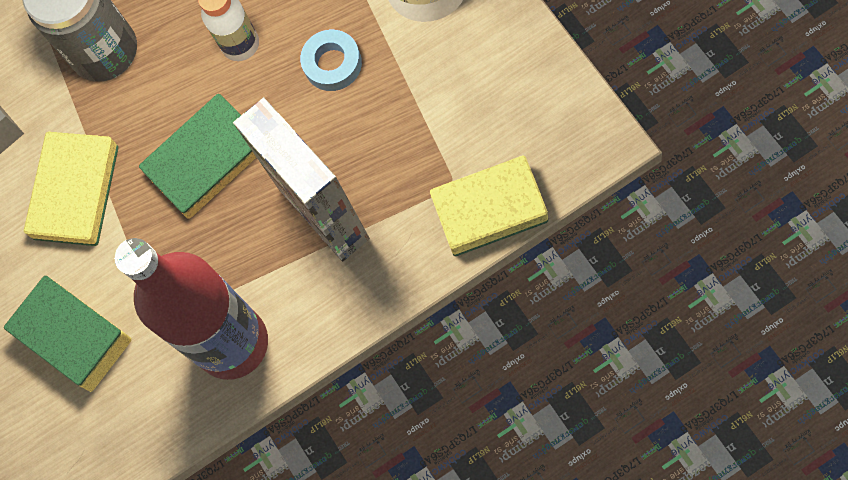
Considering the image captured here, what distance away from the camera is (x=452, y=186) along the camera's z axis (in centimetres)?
138.1

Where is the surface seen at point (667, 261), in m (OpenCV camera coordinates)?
(0.395, 0.035, 2.277)

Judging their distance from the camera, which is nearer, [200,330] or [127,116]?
[200,330]

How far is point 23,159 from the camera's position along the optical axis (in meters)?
1.483

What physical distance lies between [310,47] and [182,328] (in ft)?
1.272

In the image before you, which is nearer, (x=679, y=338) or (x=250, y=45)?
(x=250, y=45)

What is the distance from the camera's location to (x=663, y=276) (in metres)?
2.270

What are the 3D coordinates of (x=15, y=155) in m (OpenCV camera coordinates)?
(-0.432, -0.089, 1.486)

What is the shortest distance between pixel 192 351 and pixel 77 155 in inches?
11.89

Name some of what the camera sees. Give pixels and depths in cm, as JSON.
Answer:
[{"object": "sponge", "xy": [71, 188], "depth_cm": 143.7}]

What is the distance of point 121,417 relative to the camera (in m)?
1.386

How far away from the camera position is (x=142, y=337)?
1408 mm

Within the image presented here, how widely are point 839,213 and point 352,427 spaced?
2.813ft

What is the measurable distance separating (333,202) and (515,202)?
0.196 m

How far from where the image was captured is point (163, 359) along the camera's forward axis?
1398mm

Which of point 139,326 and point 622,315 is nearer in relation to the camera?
point 139,326

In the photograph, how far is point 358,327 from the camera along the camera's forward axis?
1.382m

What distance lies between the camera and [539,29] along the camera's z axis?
1.452 m
